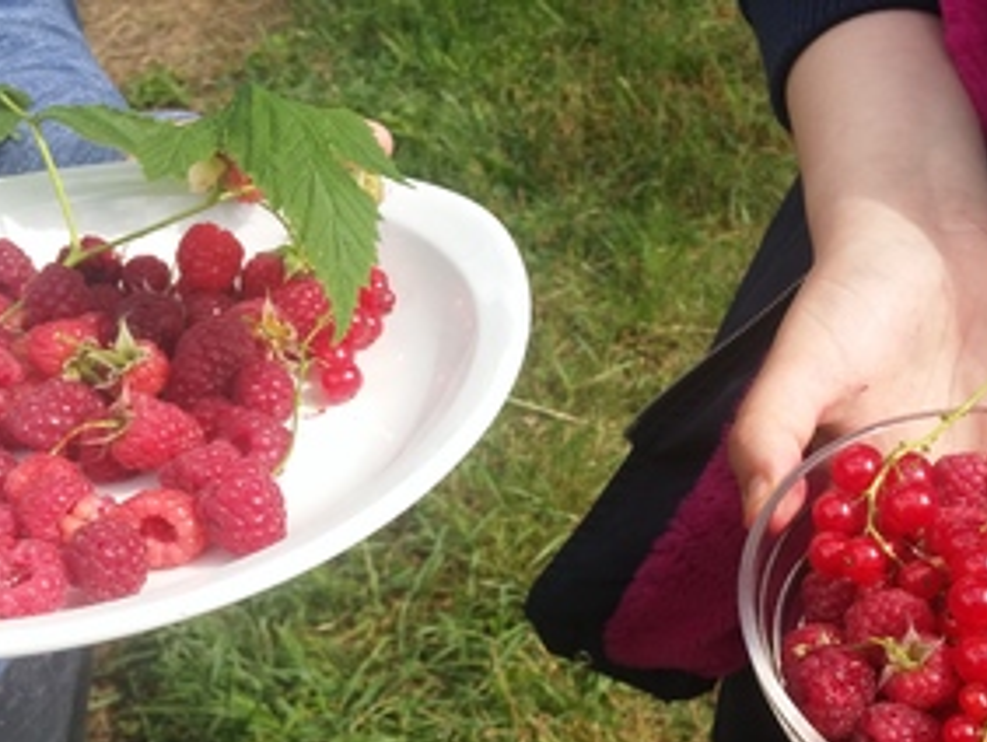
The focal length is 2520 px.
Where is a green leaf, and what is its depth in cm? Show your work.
Location: (313, 183)
Edge pixels: (253, 85), (365, 285)
Apparent span = √((365 - 253)² + (285 - 85)²) = 229 px
Real span ≈ 5.8 cm
Distance from the camera = focal length × real span / apparent span = 2520 × 5.8 / 229 = 63.8 cm
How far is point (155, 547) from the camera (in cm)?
62.1
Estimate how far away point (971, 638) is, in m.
0.580
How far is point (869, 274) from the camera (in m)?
0.621
